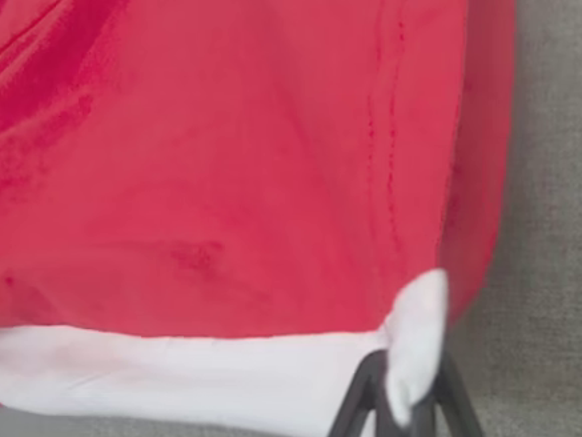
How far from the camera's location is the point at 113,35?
230 millimetres

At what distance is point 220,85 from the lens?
0.187 metres

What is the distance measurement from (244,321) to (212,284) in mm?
14

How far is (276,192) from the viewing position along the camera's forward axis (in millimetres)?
166

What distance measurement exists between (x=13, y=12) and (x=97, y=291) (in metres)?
0.138

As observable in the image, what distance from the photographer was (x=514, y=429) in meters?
0.120

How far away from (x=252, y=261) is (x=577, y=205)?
0.267 ft

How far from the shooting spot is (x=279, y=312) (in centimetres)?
15.8

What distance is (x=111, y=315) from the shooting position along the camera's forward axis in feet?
0.618

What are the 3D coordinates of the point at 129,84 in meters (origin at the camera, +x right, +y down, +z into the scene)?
(-0.050, -0.042, 0.218)

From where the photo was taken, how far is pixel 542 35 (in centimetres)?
12.5

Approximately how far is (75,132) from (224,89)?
0.068 m

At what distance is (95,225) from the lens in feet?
0.675

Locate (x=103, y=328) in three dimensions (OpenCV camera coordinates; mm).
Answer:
(-52, 31, 192)

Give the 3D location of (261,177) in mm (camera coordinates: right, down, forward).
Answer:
(-7, -10, 170)

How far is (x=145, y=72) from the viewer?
21.3 centimetres
